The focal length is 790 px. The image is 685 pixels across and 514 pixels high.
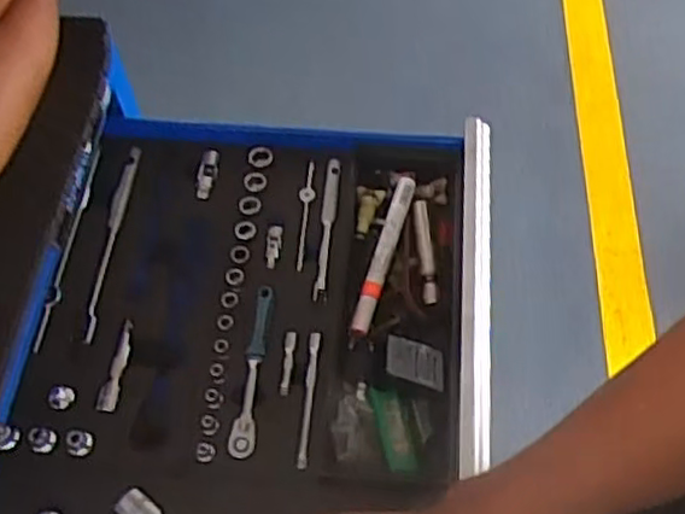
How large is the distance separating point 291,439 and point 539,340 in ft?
6.033

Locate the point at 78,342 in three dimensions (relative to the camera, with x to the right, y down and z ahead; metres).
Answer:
(-0.197, 0.064, 0.605)

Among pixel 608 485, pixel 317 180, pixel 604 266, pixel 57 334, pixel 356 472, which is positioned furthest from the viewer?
pixel 604 266

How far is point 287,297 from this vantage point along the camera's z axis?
610 mm

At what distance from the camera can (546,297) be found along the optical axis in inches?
89.10

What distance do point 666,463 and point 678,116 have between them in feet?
5.444

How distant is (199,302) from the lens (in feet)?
2.013

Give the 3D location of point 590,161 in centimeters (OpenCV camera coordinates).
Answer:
(57.4, -22.2, 181.4)

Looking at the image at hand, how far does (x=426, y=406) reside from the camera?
0.581 meters

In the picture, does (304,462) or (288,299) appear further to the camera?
(288,299)

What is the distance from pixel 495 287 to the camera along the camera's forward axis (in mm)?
2241

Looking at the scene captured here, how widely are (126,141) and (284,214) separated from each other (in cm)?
15.9

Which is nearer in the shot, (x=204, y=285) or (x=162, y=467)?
(x=162, y=467)

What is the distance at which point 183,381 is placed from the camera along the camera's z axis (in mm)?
581

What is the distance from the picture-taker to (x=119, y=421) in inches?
22.49

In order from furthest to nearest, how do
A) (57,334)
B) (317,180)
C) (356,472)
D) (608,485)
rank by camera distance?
(317,180) → (57,334) → (356,472) → (608,485)

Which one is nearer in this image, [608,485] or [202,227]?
[608,485]

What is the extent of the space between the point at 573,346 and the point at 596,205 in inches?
26.33

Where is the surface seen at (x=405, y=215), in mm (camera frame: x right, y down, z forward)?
(52, -34, 651)

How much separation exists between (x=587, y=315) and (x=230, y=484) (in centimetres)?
194.0

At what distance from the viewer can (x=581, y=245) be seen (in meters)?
2.206

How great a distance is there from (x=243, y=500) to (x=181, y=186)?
274 millimetres

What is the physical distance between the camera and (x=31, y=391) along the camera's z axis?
581 millimetres
